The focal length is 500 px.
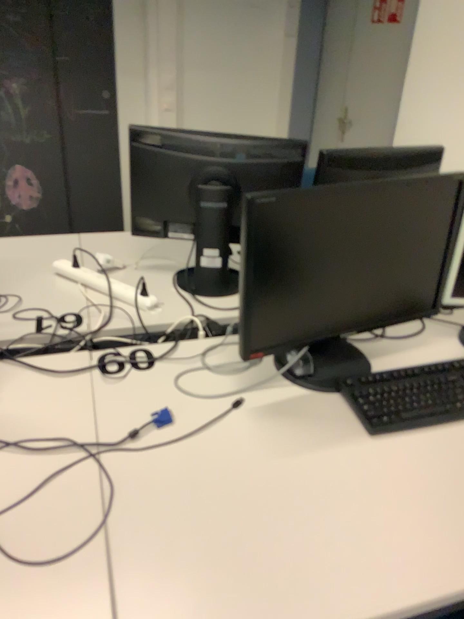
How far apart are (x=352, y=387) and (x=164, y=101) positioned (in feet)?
10.4

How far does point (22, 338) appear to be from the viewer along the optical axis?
4.48ft

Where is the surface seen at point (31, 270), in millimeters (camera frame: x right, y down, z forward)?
(-690, -110, 1744)

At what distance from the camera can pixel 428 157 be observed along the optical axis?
170cm

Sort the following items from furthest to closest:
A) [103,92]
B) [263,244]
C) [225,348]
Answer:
1. [103,92]
2. [225,348]
3. [263,244]

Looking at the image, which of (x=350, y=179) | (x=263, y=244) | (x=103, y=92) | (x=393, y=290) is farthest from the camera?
(x=103, y=92)

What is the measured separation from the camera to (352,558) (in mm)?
813

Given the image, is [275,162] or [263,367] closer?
[263,367]

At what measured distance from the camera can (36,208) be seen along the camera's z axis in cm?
385

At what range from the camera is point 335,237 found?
42.4 inches

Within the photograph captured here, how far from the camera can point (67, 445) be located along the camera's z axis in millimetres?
1006

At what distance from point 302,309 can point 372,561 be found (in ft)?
1.68

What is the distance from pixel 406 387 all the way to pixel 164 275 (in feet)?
2.93

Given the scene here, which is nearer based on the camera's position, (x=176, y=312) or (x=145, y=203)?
(x=176, y=312)

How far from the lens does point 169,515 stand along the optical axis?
87 centimetres

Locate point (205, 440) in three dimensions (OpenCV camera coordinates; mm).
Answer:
(-53, 284, 1044)

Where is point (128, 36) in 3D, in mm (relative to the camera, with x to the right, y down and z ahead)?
(-731, -1892, 3586)

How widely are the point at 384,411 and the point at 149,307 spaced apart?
76 cm

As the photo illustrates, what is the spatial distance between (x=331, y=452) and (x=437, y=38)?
2.01 metres

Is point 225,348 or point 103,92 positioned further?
point 103,92

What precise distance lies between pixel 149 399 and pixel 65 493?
30 cm

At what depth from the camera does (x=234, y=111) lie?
395 centimetres

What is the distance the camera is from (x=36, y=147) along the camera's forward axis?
3.69 metres
